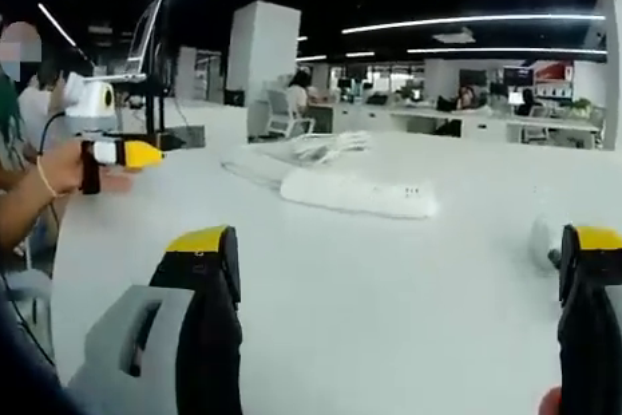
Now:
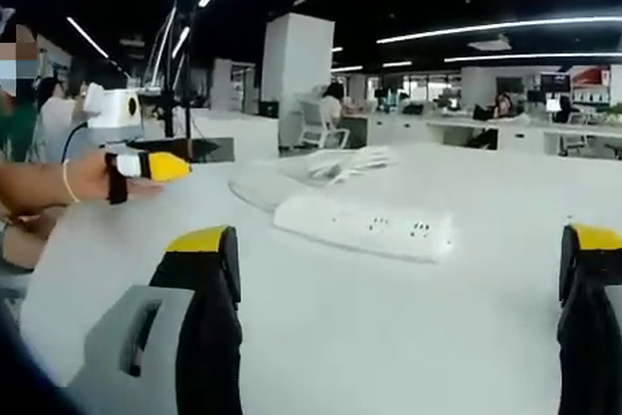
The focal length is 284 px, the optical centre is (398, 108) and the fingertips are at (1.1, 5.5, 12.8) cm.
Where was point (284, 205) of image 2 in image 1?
[287, 180]
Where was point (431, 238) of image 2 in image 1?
[422, 200]
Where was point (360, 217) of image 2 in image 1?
[361, 185]
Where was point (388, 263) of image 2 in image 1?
[384, 224]
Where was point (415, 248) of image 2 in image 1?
[409, 208]
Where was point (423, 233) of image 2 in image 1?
[415, 195]
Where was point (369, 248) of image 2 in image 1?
[370, 210]
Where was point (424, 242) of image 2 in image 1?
[416, 203]
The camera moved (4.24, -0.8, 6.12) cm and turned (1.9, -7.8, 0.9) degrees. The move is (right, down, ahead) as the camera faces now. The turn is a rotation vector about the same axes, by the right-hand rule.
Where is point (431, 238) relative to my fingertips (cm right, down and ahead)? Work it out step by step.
Same point in image 1: (422, 200)
Lens distortion: too large to triangulate
Depth by eye ≈ 26.3 cm
Right of the camera ≈ 3.3 cm
Down from the camera ≈ 13.2 cm
Offset = (right, down, depth) - fingertips = (3.3, 13.2, 26.3) - (1.1, 5.5, 12.8) = (2.2, 7.7, 13.5) cm
Would the fingertips close on that exact spot? no
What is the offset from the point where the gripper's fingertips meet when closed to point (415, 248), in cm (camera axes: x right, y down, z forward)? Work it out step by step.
Same point in image 1: (409, 208)
Lens distortion: large, but it has little effect on this depth
Without the rotation = (409, 208) rotated by (-1.9, 7.8, -0.9) degrees = (450, 220)
Parallax in x = 450 - 415 = 35 px
Pixels from centre = 450 - 398 = 52 px
Depth = (focal length · move right - pixels from centre · move ahead) / parallax = (284 · 4.24 - 52 · 6.12) / 35 = (1204.16 - 318.24) / 35 = 885.92 / 35 = 25.3 cm
Right of the camera ≈ 1.7 cm
Down from the camera ≈ 13.8 cm
Offset = (right, down, depth) - fingertips = (1.7, 13.8, 25.3) - (1.1, 5.5, 12.8) = (0.6, 8.3, 12.5) cm
Would the fingertips close on that exact spot? no
